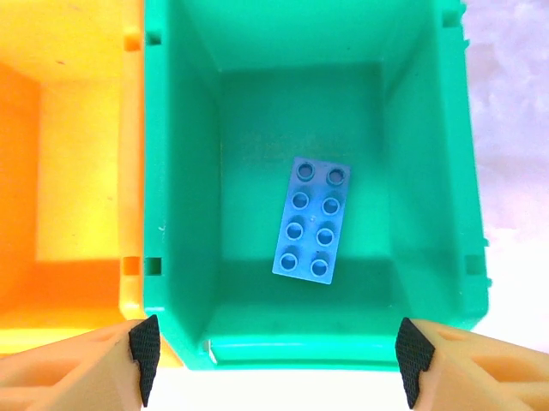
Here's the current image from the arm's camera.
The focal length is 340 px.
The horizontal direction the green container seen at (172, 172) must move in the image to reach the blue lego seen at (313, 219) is right.
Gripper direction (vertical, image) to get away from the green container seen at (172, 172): down.
